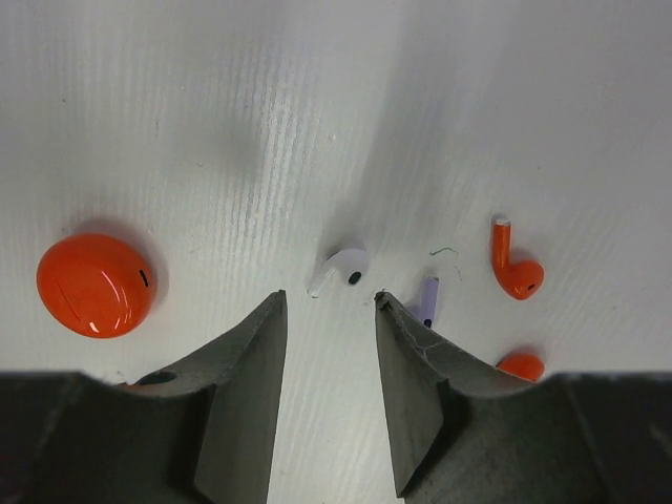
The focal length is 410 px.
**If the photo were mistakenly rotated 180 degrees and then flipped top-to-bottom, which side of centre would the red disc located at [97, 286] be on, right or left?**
right

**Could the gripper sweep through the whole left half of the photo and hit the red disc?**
yes

